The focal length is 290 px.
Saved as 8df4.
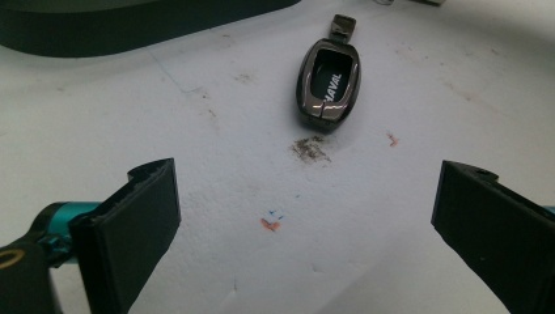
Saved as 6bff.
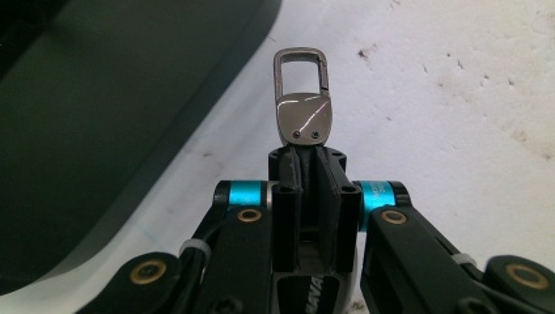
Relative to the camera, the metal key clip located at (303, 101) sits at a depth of 3.8 inches.
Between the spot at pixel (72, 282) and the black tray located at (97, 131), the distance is 3.7 inches.
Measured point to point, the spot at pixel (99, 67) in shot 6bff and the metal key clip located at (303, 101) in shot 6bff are 6.4 inches apart.
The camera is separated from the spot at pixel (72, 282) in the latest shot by 6.8 inches.
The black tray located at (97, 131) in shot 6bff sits 7.2 inches from the camera.
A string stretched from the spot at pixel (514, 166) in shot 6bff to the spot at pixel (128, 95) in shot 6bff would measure 9.4 inches.
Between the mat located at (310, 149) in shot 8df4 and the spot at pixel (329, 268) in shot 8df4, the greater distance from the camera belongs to the mat located at (310, 149) in shot 8df4.
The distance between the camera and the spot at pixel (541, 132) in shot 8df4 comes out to 8.2 inches.
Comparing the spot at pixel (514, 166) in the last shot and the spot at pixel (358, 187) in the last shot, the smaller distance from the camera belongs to the spot at pixel (358, 187) in the last shot.
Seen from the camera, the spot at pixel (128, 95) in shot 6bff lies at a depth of 7.3 inches.
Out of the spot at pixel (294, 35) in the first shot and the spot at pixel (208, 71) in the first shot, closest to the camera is the spot at pixel (208, 71) in the first shot.
